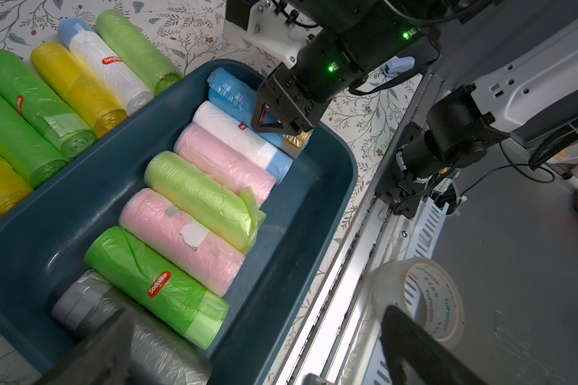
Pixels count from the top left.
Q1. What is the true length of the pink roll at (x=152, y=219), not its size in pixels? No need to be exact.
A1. 129 millimetres

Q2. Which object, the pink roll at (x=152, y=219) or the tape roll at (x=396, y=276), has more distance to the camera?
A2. The tape roll

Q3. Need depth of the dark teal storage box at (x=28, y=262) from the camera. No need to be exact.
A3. 235 millimetres

